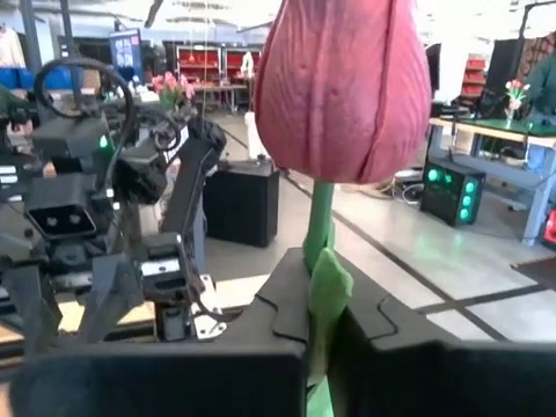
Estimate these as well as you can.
estimated 3D distance, the point at (x=550, y=121) to the maroon tulip near (x=344, y=70): 3.72 m
the point at (x=519, y=322) distance from lens: 2.07 m
greater camera distance (the maroon tulip near (x=344, y=70), the point at (x=434, y=187)): the point at (x=434, y=187)
depth to the point at (x=309, y=70): 0.08 m
